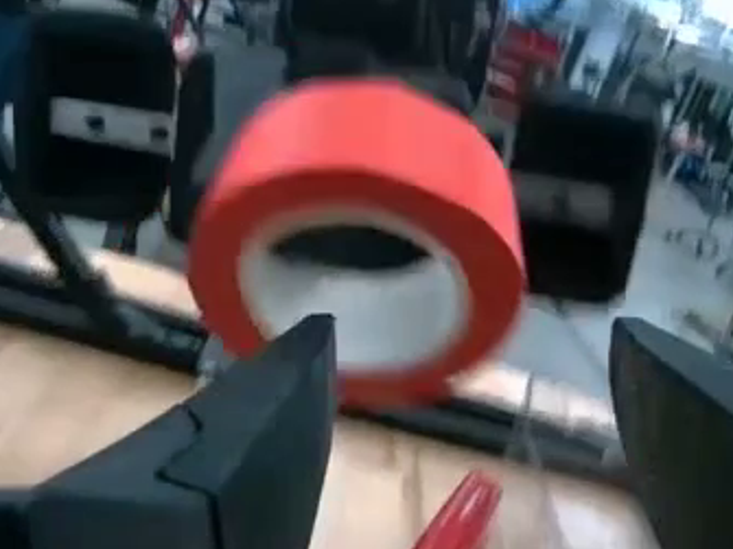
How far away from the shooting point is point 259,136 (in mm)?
134

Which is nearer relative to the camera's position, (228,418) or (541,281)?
(228,418)

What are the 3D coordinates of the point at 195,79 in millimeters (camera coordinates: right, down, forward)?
(-53, -61, 223)

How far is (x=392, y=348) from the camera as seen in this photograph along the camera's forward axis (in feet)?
0.50

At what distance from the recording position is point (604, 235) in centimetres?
21.9

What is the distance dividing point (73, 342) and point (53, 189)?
0.41 metres

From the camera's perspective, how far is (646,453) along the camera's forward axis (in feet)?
0.30

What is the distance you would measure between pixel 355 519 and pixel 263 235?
0.44 m

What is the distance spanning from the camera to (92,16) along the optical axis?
0.712 feet

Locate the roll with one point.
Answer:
[362,241]

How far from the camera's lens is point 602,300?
21.7 centimetres

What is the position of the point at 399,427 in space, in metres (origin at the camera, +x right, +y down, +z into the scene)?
(0.031, 0.138, 0.652)

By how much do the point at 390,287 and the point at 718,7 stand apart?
15.641 ft

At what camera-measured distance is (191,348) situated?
0.62m

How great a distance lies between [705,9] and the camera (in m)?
4.12

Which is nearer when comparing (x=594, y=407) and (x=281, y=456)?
(x=281, y=456)

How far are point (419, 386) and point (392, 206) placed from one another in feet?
0.16

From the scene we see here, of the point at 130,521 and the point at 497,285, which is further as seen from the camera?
the point at 497,285
